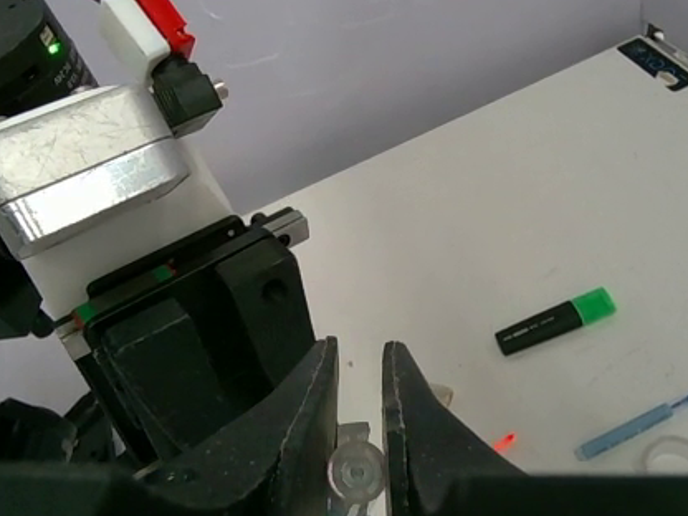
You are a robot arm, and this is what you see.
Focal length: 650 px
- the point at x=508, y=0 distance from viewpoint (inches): 29.2
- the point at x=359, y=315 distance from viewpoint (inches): 24.8
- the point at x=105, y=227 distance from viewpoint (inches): 7.1
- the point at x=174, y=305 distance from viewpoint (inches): 7.1
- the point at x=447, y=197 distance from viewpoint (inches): 27.4
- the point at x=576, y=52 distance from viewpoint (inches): 32.4
